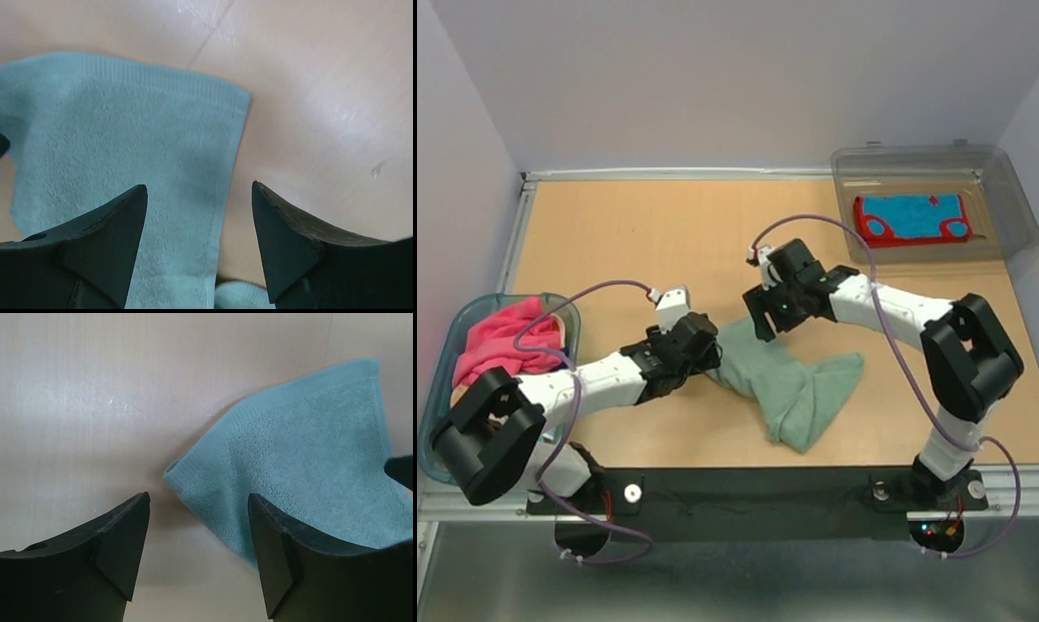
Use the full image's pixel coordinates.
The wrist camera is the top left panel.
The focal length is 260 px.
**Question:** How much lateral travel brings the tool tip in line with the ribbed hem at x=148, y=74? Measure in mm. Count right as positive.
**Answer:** -33

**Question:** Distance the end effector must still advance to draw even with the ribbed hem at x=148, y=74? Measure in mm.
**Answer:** 66

